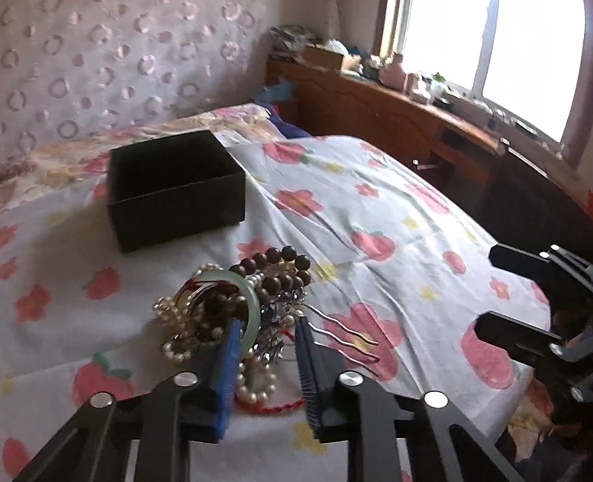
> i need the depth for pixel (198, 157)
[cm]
32.7 centimetres
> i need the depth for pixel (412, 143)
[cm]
133.4 centimetres
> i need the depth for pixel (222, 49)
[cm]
169.8 centimetres
